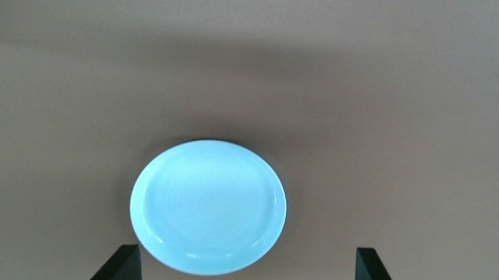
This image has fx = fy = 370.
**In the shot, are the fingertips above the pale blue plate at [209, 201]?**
No

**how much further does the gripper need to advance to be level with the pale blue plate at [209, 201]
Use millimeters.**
281 mm

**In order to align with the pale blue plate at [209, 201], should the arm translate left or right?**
Left

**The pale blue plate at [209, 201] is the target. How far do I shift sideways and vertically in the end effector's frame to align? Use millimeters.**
Left by 68 mm; down by 70 mm

